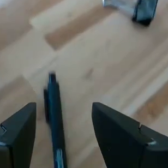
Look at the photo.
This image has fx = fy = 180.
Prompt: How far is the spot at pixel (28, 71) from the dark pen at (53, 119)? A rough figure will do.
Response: 2 inches

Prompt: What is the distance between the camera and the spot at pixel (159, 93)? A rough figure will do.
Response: 8 inches

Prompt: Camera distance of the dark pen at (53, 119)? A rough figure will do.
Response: 6 inches

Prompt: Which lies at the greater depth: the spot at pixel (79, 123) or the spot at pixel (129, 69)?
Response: the spot at pixel (129, 69)

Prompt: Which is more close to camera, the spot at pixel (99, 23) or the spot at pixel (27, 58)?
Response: the spot at pixel (27, 58)

